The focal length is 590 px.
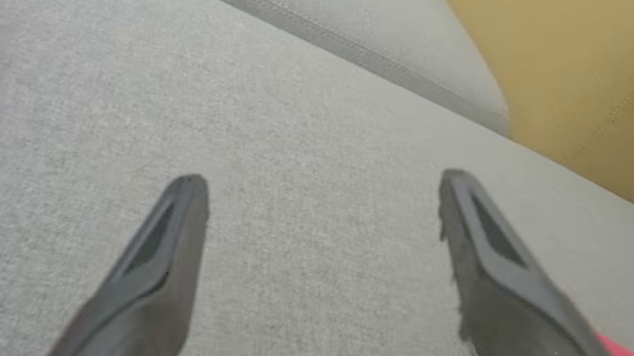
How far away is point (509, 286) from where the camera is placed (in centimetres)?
7.9

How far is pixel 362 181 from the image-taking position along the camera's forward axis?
0.337 m

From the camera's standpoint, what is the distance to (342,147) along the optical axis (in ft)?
1.166

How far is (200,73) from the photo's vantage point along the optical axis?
33.3 centimetres

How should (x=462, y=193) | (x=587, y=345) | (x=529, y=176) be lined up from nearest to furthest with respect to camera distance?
(x=587, y=345) < (x=462, y=193) < (x=529, y=176)

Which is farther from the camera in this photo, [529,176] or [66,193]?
[529,176]

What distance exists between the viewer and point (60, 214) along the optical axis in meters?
0.217

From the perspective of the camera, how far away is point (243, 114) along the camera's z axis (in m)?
0.326

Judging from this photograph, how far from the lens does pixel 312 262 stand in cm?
26.8

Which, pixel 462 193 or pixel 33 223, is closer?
pixel 462 193

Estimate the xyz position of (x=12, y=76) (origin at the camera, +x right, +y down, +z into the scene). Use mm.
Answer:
(-133, -45, 253)

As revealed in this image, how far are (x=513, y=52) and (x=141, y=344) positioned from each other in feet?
3.018

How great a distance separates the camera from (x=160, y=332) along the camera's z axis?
8.3 centimetres

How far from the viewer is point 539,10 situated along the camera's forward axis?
2.924ft

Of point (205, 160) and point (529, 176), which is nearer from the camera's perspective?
point (205, 160)

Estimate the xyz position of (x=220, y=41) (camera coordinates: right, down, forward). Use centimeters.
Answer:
(-6.4, -9.1, 38.4)

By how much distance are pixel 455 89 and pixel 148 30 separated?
47.6 centimetres

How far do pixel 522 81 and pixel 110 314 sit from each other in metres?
0.876

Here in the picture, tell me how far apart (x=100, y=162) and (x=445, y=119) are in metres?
0.333

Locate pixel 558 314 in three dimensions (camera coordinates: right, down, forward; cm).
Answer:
(3.1, 1.7, 7.5)

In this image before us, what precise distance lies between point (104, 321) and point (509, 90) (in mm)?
886

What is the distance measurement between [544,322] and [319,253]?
0.663 feet

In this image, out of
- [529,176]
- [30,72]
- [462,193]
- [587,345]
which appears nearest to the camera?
[587,345]
